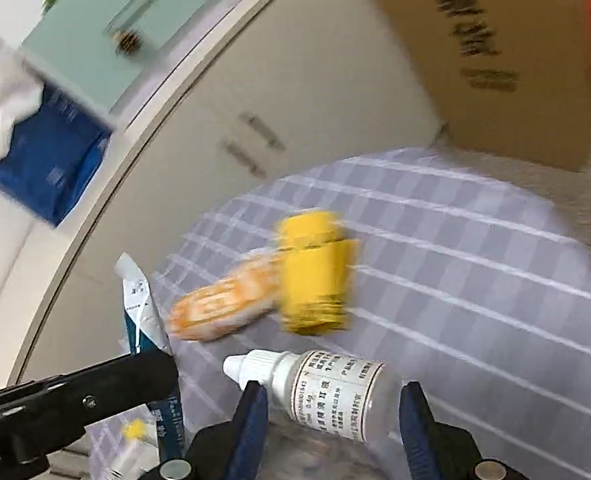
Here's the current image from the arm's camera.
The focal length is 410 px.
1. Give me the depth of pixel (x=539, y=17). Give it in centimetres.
approx. 64.7 centimetres
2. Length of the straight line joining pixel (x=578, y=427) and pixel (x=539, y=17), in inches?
approx. 32.1 inches
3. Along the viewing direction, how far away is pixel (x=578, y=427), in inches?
approx. 6.8 inches
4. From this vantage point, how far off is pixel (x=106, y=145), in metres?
approx. 0.794 metres
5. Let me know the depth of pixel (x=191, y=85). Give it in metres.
approx. 0.706 metres
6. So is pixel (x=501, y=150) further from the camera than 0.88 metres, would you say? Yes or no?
yes
